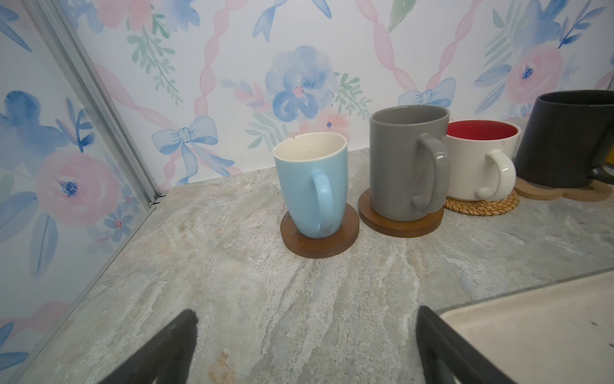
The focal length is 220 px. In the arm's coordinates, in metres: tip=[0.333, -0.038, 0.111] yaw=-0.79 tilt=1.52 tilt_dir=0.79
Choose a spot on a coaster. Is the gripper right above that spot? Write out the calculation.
Coaster: pixel (312, 248)
Going straight down, the gripper lands: below the picture
Offset right in the picture ≈ 0.000 m
Offset up in the picture ≈ 0.139 m
Picture right, in the arm's axes = (cos(yaw), sin(yaw)) = (cos(-0.79), sin(-0.79)) = (0.704, -0.710)
Picture up, in the arm's axes = (-sin(yaw), cos(yaw)) = (0.710, 0.704)
Move = offset right × picture right + offset up × picture up = 0.000 × (0.704, -0.710) + 0.139 × (0.710, 0.704) = (0.099, 0.098) m
Target = tip + move = (0.333, -0.038) + (0.099, 0.098) = (0.432, 0.060) m
Length of the move = √(0.099² + 0.098²) = 0.139 m
Lined up (within 0.02 m)? 0.139 ≥ 0.02, so no
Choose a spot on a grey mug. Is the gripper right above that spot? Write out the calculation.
Grey mug: pixel (410, 164)
Going straight down, the gripper lands: below the picture
Offset right in the picture ≈ 0.119 m
Offset up in the picture ≈ 0.157 m
Picture right, in the arm's axes = (cos(yaw), sin(yaw)) = (cos(-0.79), sin(-0.79)) = (0.704, -0.710)
Picture up, in the arm's axes = (-sin(yaw), cos(yaw)) = (0.710, 0.704)
Move = offset right × picture right + offset up × picture up = 0.119 × (0.704, -0.710) + 0.157 × (0.710, 0.704) = (0.195, 0.026) m
Target = tip + move = (0.333, -0.038) + (0.195, 0.026) = (0.528, -0.012) m
Length of the move = √(0.195² + 0.026²) = 0.197 m
Lined up (within 0.02 m)? 0.197 ≥ 0.02, so no
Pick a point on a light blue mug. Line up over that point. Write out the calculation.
Light blue mug: pixel (303, 178)
Going straight down, the gripper lands: below the picture
Offset right in the picture ≈ 0.004 m
Offset up in the picture ≈ 0.136 m
Picture right, in the arm's axes = (cos(yaw), sin(yaw)) = (cos(-0.79), sin(-0.79)) = (0.704, -0.710)
Picture up, in the arm's axes = (-sin(yaw), cos(yaw)) = (0.710, 0.704)
Move = offset right × picture right + offset up × picture up = 0.004 × (0.704, -0.710) + 0.136 × (0.710, 0.704) = (0.099, 0.093) m
Target = tip + move = (0.333, -0.038) + (0.099, 0.093) = (0.432, 0.055) m
Length of the move = √(0.099² + 0.093²) = 0.136 m
Lined up already (within 0.02 m)? 0.136 ≥ 0.02, so no
